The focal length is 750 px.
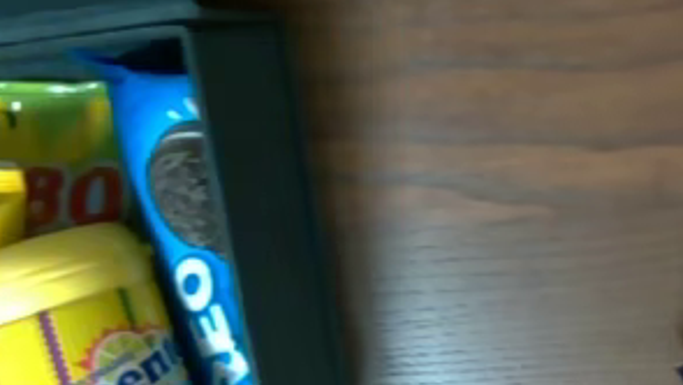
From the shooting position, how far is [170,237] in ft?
0.764

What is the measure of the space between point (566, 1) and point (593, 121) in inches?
1.55

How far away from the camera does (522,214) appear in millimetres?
257

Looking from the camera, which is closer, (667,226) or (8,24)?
(8,24)

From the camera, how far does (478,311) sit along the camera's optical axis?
10.54 inches

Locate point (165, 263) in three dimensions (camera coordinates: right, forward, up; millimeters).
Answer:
(-54, 236, -22)

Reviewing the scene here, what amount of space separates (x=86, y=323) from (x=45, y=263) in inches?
0.81

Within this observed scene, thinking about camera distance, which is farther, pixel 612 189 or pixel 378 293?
pixel 378 293

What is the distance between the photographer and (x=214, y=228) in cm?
22.9

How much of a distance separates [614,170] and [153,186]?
148 millimetres

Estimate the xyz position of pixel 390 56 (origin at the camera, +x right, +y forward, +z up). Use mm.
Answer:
(17, 254, 44)

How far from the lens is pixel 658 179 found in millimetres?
246

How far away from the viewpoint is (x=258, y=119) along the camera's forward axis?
223 mm

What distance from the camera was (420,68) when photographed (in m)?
0.253

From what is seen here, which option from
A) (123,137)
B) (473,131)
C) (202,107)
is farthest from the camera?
(473,131)

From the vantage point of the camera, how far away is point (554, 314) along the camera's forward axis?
0.861 ft

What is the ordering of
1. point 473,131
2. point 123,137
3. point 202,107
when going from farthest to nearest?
point 473,131
point 123,137
point 202,107

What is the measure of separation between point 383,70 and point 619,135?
8.1cm

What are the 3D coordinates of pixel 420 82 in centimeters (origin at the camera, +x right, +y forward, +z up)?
(2.7, 25.4, 3.6)

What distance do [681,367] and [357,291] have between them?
0.117 m

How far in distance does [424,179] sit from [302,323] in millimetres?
65

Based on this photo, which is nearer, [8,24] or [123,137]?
[8,24]

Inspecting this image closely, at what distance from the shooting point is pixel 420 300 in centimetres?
27.1
